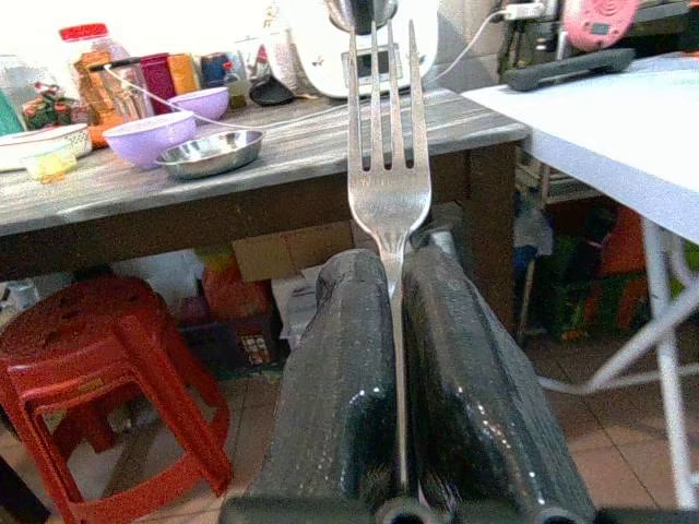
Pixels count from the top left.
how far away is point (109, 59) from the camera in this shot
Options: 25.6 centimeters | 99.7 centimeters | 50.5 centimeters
99.7 centimeters
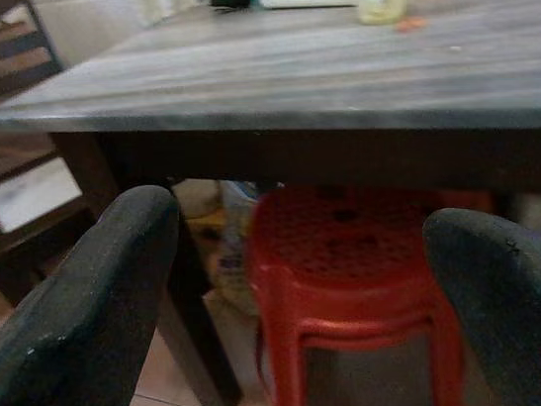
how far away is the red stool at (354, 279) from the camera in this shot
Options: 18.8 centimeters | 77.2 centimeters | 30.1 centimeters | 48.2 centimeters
48.2 centimeters
